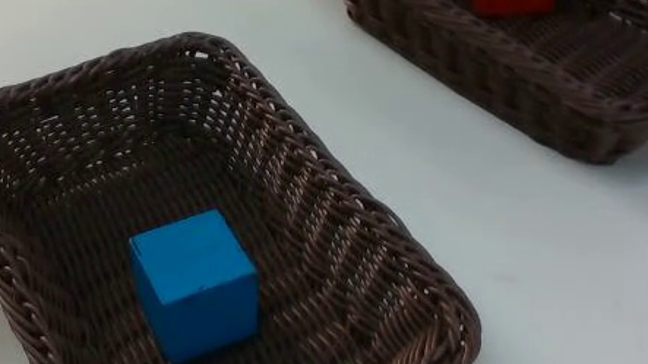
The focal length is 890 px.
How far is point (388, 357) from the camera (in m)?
0.442
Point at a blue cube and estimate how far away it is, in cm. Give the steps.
Location: (193, 272)
Opposite edges: (173, 224), (221, 346)
Size in pixels = sqrt((221 - 173)^2 + (346 - 224)^2) = 131 px
Physical size ≈ 6.7 cm
Depth = focal length * physical size / size in pixels = 890 * 6.7 / 131 = 45.5 cm
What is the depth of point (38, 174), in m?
0.547
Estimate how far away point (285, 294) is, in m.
0.484
